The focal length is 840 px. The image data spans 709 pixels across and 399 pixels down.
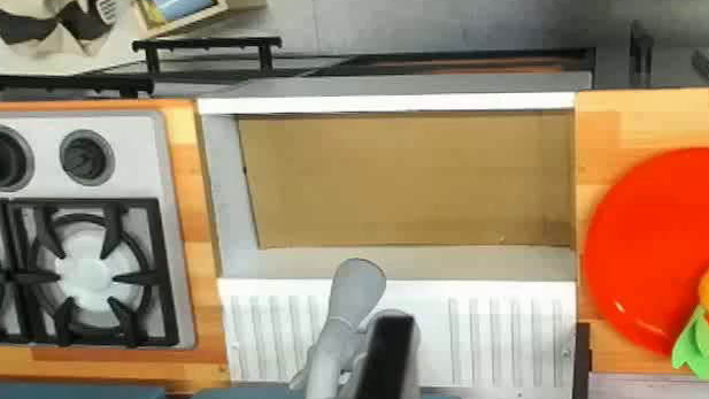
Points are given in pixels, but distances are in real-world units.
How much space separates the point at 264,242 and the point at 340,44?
0.626 metres

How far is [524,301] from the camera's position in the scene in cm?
74.5

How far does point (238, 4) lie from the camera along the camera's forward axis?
1376 mm

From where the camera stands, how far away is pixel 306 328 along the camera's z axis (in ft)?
2.728

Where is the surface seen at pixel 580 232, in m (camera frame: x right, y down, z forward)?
(0.192, 0.028, 0.698)

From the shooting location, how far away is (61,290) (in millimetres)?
897

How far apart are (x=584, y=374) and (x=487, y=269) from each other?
0.148m

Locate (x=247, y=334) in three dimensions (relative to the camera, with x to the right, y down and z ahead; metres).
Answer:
(-0.102, 0.133, 0.854)

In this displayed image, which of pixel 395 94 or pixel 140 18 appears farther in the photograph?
pixel 140 18

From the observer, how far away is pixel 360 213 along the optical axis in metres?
0.859

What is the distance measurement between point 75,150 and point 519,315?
0.444 meters

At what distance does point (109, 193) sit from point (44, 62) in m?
0.882

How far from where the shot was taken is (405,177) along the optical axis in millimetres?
834

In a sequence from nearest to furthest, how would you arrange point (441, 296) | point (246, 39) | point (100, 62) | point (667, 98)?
point (667, 98), point (441, 296), point (246, 39), point (100, 62)

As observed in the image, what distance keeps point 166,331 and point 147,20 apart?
723 mm

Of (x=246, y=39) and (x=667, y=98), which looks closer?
(x=667, y=98)

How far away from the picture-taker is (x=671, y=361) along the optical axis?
2.256ft

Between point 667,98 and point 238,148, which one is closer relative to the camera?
point 667,98

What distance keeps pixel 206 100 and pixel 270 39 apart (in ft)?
1.473

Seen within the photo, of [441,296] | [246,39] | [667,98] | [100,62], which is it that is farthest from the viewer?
[100,62]

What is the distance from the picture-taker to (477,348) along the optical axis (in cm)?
77.1

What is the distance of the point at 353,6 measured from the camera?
1421mm

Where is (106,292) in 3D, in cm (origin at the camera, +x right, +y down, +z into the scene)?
(-23.8, 9.3, 88.2)
